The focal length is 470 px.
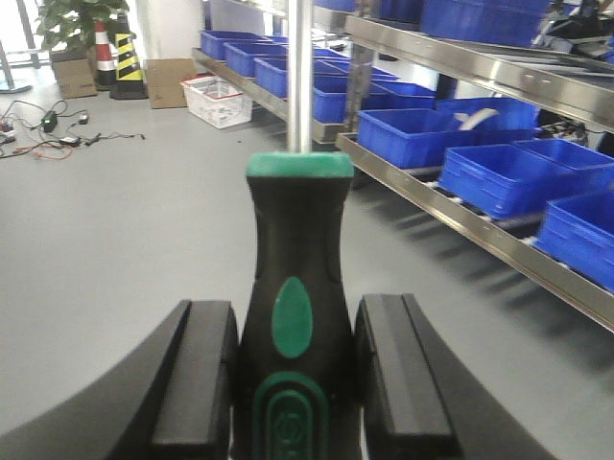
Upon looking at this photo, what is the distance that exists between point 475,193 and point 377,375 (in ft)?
5.904

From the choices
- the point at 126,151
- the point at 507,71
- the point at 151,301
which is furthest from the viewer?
the point at 126,151

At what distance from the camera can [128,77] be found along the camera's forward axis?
3.745 m

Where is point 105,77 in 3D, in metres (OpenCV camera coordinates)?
(-1.562, -1.073, 3.865)

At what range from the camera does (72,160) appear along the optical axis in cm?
275.4

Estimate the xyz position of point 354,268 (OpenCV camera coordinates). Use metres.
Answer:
(0.236, 0.249, 1.973)

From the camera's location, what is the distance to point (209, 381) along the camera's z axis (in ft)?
0.278

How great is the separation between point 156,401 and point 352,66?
2.293 meters

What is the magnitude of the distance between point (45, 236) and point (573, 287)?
6.694 ft

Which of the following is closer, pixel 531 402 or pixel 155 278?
pixel 531 402

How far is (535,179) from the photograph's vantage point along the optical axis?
168.7 cm

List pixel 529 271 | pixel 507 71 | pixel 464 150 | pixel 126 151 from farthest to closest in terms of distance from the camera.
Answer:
pixel 126 151 → pixel 464 150 → pixel 529 271 → pixel 507 71

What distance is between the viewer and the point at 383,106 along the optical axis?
2.587 meters

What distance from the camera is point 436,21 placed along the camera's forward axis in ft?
6.897

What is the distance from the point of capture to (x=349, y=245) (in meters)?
2.120

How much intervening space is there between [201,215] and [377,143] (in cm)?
89.7

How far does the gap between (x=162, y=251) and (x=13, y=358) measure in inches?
26.59

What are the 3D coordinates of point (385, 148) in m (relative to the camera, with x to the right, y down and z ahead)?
(0.377, -0.264, 2.045)

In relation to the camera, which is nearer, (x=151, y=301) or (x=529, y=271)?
(x=529, y=271)

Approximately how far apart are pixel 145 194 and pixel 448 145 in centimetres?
150.2

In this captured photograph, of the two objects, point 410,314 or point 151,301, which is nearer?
point 410,314

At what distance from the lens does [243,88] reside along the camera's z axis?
3.098 m

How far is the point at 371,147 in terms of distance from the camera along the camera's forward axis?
2.123 m
